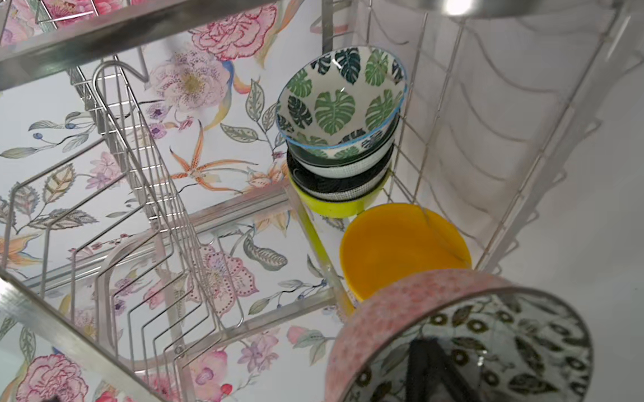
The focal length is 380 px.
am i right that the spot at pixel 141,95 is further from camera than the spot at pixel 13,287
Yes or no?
yes
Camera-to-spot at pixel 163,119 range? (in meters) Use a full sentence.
The distance between the camera and the spot at pixel 163,119 comes out to 0.561 meters.
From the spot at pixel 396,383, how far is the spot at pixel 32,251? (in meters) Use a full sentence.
A straight line from the spot at pixel 396,383 to the spot at pixel 32,251 would be 0.743 meters long.
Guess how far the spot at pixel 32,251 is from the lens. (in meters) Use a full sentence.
The distance between the camera and the spot at pixel 32,251 comes out to 0.642 meters.
